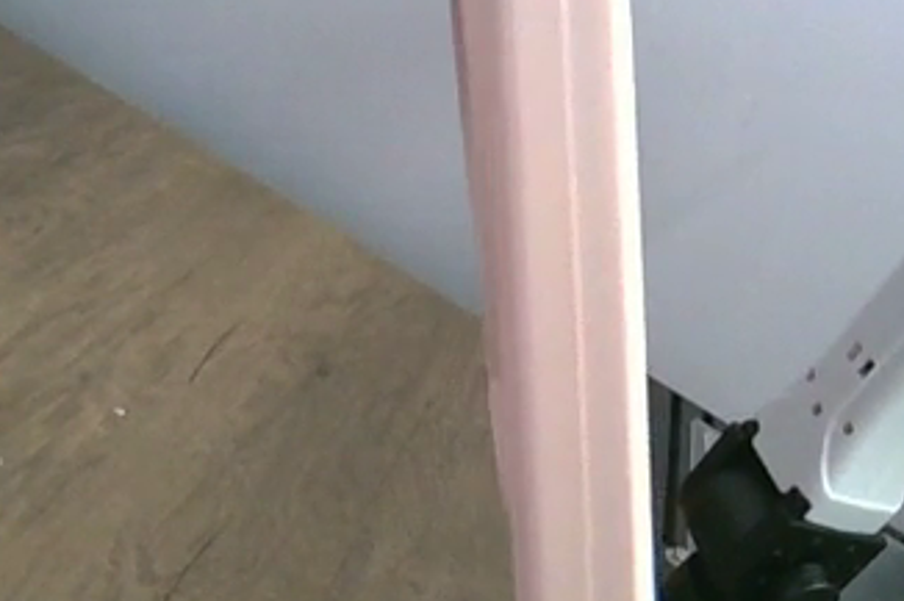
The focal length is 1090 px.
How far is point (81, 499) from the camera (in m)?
0.473
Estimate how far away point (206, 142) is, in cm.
81.4
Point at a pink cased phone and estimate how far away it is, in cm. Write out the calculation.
Position in the image: (544, 56)
Edges: (485, 302), (640, 290)
Size in the image = sqrt((640 - 485)^2 + (302 - 290)^2) = 155 px
True size: about 1.3 cm
Depth = focal length * true size / size in the image = 1090 * 1.3 / 155 = 9.1 cm
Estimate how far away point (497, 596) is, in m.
0.568
